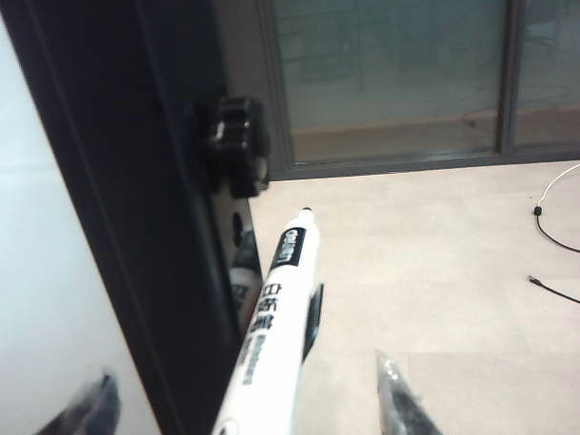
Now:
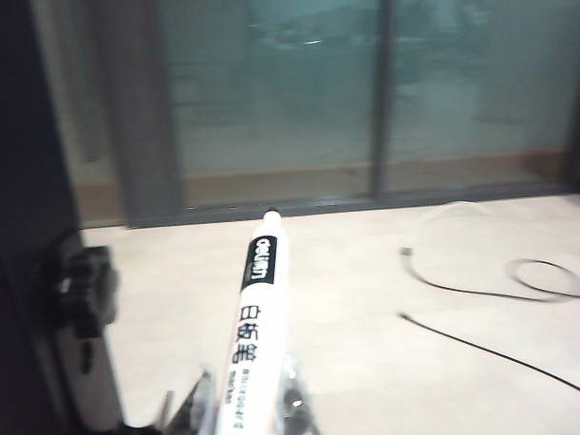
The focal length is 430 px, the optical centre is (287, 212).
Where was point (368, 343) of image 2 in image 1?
[490, 307]
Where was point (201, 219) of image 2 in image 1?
[310, 178]
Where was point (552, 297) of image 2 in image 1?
out of view
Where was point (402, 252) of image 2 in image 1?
[533, 211]
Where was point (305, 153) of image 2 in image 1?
[419, 105]
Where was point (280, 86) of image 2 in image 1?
[393, 33]
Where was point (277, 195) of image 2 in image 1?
[389, 149]
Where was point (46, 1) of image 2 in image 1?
out of view
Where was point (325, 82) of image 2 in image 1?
[444, 23]
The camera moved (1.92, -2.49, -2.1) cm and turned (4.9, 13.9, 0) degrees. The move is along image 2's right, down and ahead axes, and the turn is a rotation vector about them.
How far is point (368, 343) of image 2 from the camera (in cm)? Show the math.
Same point in image 1: (490, 307)
Lens distortion: small
Without the rotation = (490, 307) rotated by (-4.9, -13.9, 0) degrees = (376, 337)
Shift in x = 376 - 368 = 8 px, too small to triangulate
Depth ≈ 138.7 cm
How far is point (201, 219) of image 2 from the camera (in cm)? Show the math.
Same point in image 1: (310, 178)
Lens distortion: small
Without the rotation = (310, 178) rotated by (-4.9, -13.9, 0) degrees = (205, 215)
Shift in x = 205 - 201 = 4 px, too small to triangulate
Depth ≈ 222.0 cm
